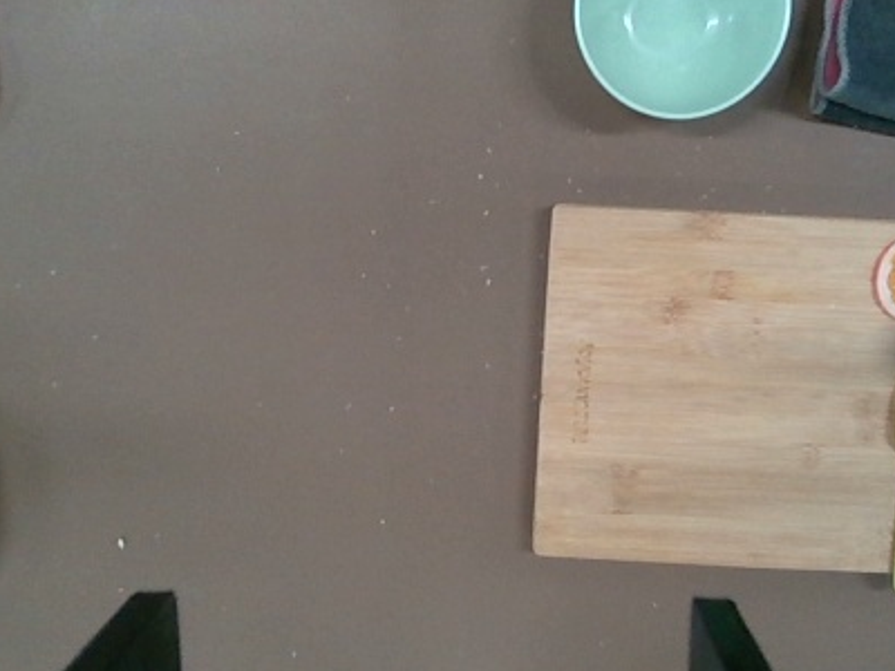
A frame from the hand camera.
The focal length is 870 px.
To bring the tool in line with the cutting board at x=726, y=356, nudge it right.
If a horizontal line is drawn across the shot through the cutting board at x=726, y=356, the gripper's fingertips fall below it.
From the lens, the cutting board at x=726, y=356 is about 55.6 centimetres away.
